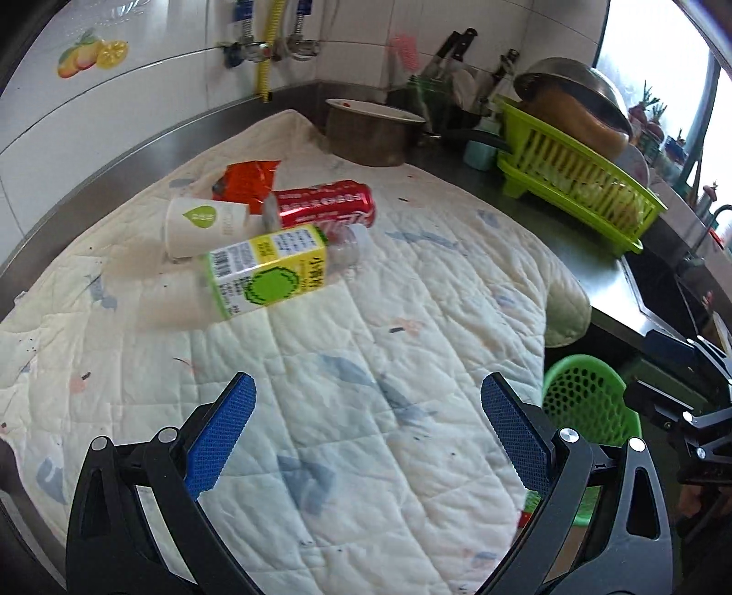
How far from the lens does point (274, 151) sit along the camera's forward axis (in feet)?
1.436

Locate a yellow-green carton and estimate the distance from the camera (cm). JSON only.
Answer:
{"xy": [270, 270], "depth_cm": 21.4}

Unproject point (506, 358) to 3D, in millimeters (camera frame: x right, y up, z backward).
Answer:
(132, -60, -243)

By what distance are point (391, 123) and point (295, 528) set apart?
0.505 meters

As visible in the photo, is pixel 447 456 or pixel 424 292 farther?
pixel 424 292

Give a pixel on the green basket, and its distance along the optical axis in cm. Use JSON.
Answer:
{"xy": [585, 408], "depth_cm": 37.4}

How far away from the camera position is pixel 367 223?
298mm

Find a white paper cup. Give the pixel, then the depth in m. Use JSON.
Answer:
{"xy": [201, 224], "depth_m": 0.229}

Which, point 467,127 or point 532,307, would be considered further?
point 467,127

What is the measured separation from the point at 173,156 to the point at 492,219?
0.478 meters

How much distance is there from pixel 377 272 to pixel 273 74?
452 millimetres

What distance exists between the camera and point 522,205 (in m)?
0.479

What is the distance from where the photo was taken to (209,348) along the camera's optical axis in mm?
210

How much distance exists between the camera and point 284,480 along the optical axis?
0.519 ft

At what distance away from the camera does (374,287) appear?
278 millimetres

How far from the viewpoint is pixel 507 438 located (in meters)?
0.083

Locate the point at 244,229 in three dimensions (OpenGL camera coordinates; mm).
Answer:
(-121, 65, -251)

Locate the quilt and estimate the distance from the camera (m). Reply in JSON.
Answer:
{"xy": [366, 366], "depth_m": 0.224}

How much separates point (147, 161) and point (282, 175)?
216 millimetres

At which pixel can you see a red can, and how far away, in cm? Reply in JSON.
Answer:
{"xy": [330, 206], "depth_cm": 26.4}

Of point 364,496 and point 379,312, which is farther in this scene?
point 379,312

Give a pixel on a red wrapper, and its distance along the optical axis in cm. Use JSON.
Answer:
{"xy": [247, 179], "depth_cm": 32.4}

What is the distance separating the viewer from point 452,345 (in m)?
0.247
